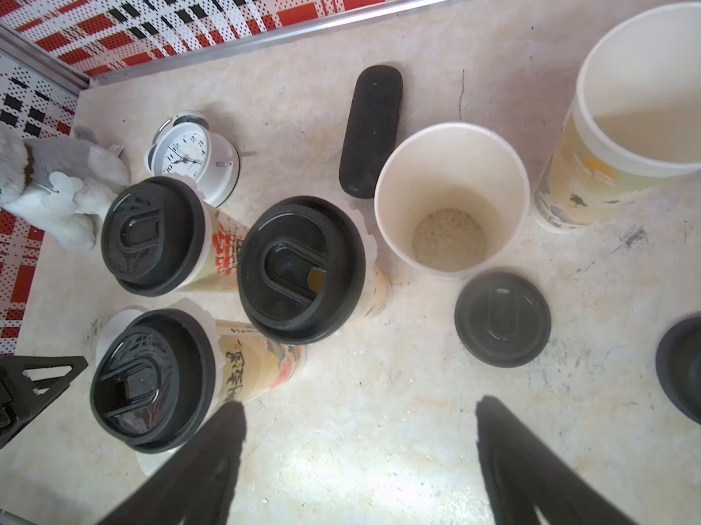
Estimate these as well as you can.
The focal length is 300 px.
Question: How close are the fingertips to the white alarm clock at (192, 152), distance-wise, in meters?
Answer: 0.450 m away.

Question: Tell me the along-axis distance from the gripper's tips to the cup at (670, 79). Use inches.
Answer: About 5.6 in.

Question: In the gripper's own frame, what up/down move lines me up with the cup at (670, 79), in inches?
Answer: You'd move 3.9 in up.

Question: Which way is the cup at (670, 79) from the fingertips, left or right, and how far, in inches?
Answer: Around 7.4 in right.

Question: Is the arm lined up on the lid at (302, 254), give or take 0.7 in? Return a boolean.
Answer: false

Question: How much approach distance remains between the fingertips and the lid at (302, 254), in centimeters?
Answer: Looks like 9.9 cm.

